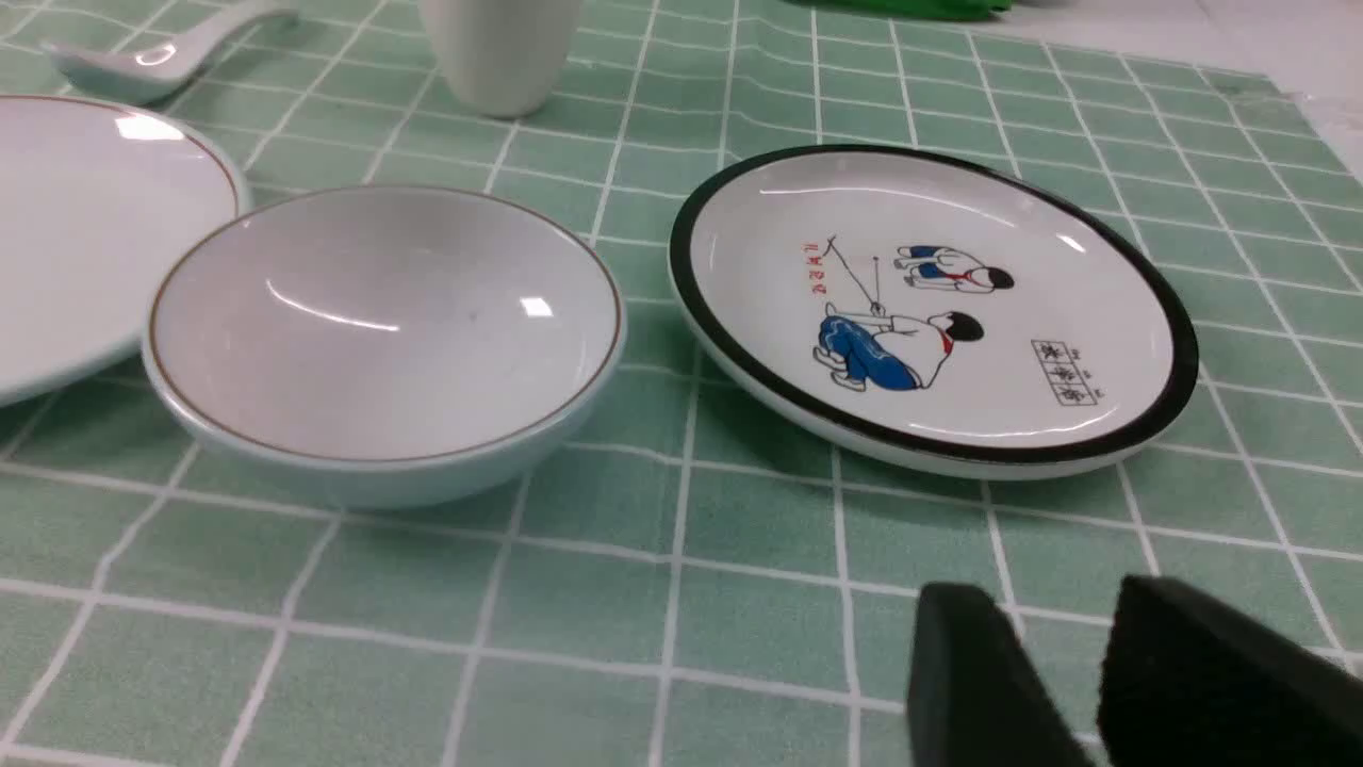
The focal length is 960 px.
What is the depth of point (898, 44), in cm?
53.5
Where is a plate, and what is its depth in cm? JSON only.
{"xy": [920, 305], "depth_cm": 35.6}
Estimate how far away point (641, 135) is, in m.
0.432
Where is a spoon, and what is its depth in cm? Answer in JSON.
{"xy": [144, 76], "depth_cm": 40.7}
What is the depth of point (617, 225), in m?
0.380
